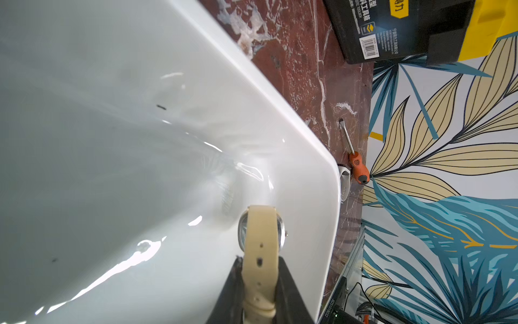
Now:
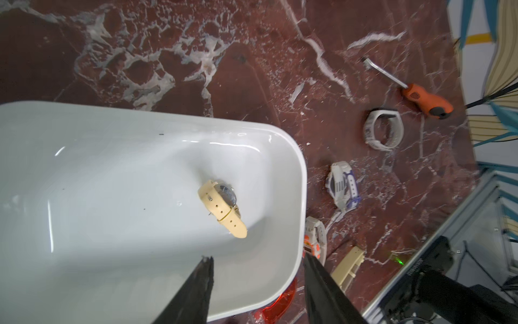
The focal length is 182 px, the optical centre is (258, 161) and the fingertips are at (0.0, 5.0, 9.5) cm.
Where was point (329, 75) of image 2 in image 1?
[323, 122]
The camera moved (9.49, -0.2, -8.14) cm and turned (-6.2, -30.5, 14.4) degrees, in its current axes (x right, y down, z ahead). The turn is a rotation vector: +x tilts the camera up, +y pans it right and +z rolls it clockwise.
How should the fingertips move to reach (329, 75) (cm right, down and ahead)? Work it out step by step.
In image 1: (323, 122)
Lens distortion: small
Without the rotation = (323, 122) rotated by (6.2, 30.5, -14.4) degrees = (457, 38)
Parallax in x = 457 - 329 = 128 px
Pixels from centre = 457 - 258 = 199 px
Depth = (focal length · move right - pixels from centre · move ahead) / parallax = (182 · 9.49 - 199 · (-8.14)) / 128 = (1727.18 - (-1619.86)) / 128 = 3347.04 / 128 = 26.1 cm
Right of the camera ≈ 10.3 cm
Down from the camera ≈ -11.6 cm
Offset = (right, down, depth) - fingertips = (10.3, -11.6, 26.1) - (0.0, 5.0, 9.5) = (10.3, -16.6, 16.6) cm
Would the fingertips close on that exact spot? no
